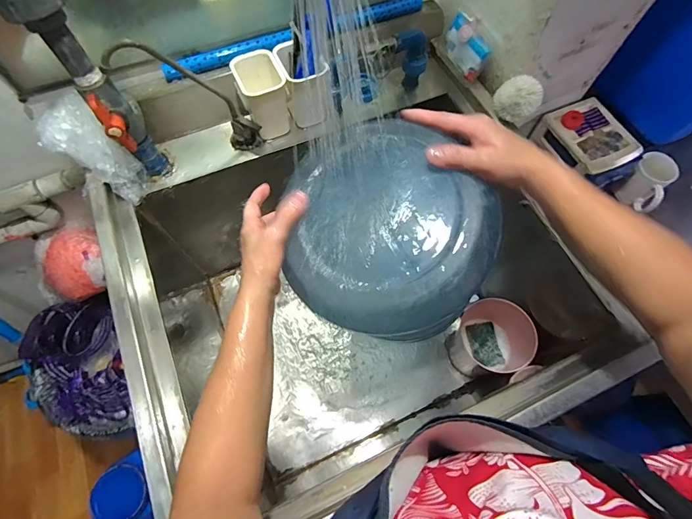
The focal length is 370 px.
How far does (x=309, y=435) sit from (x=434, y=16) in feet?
2.941

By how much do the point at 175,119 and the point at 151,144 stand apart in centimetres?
7.6

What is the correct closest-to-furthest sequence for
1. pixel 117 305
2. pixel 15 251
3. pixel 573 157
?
pixel 117 305
pixel 573 157
pixel 15 251

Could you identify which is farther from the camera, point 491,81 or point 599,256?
point 491,81

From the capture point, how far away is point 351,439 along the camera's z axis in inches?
31.77

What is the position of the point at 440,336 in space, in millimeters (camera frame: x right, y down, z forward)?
(229, 187, 889)

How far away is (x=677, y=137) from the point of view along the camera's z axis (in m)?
0.983

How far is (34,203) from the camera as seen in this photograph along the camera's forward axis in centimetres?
70.9

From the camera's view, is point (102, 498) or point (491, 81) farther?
point (102, 498)

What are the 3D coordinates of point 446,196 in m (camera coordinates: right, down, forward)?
(0.109, -0.068, 0.397)

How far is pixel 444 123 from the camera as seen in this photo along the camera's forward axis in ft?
1.334

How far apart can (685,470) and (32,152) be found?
3.086 ft

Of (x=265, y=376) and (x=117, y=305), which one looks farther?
(x=117, y=305)

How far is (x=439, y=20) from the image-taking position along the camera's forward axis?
71.1cm

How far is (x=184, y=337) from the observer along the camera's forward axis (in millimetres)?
919

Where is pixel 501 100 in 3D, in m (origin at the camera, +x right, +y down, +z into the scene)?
(0.258, -0.262, 0.608)

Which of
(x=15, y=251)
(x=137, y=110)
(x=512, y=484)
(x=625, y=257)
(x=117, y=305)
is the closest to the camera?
(x=512, y=484)

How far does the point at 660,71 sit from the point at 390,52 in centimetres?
76.3

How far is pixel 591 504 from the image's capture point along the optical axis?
0.220 meters

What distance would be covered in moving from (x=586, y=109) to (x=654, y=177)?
0.204 meters

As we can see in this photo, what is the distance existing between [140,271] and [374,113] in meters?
0.497

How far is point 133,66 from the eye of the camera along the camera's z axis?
2.021 feet

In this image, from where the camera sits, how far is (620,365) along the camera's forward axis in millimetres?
478
